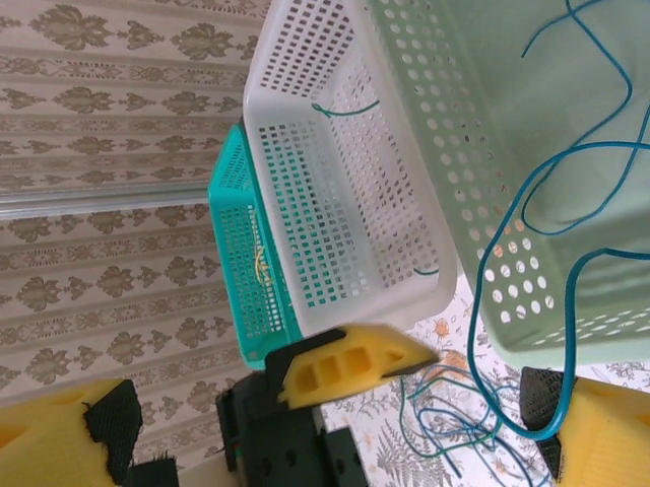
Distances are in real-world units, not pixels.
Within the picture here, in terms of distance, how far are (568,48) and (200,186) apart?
809mm

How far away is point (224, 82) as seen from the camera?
1.856ft

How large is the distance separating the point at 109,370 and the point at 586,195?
2.838 ft

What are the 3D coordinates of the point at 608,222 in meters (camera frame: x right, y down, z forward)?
(0.185, -0.014, 0.258)

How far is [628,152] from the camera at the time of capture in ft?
0.798

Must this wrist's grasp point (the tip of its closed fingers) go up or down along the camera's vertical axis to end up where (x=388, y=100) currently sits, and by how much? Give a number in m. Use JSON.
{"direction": "up", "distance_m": 0.136}

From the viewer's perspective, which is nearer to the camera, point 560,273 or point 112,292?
point 560,273

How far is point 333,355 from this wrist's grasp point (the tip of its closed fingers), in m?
0.075

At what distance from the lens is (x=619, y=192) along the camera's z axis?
251mm

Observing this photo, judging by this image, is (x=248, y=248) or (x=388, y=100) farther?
(x=248, y=248)

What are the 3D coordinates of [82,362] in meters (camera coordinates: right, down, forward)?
(-0.487, 0.237, 0.779)

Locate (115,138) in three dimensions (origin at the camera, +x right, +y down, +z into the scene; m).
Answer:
(-0.351, -0.173, 0.648)

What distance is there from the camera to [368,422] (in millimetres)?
568

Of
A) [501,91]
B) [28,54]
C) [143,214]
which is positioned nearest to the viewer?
[501,91]

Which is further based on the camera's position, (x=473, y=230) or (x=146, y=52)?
(x=146, y=52)

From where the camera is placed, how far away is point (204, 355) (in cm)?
88.4

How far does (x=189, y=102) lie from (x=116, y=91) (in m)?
0.102

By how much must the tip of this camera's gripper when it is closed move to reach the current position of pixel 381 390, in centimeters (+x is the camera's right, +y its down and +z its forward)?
(7.0, 16.0, 43.3)

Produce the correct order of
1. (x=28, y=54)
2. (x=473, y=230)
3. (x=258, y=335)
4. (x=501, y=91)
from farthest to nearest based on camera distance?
(x=258, y=335), (x=28, y=54), (x=501, y=91), (x=473, y=230)

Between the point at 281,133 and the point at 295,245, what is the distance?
0.154 meters

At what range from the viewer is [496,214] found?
0.941ft

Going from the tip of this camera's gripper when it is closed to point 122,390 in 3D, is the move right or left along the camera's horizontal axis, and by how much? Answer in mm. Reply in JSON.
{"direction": "left", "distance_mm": 47}

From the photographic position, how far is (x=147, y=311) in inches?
33.55

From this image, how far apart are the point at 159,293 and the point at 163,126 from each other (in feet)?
1.280

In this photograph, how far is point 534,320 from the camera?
0.268 meters

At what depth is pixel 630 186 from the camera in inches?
9.64

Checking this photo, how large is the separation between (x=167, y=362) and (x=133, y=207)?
34.9 centimetres
